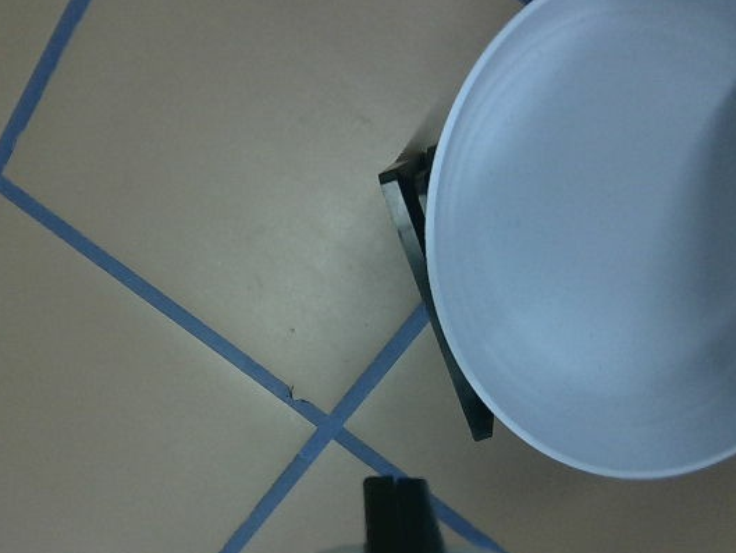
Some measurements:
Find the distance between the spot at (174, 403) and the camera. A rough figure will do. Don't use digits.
fourteen inches

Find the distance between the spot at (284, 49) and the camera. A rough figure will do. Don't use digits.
twelve inches

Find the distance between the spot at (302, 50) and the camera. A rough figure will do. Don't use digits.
twelve inches

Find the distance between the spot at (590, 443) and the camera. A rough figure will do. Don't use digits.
ten inches

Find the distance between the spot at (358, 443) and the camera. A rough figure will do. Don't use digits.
fourteen inches

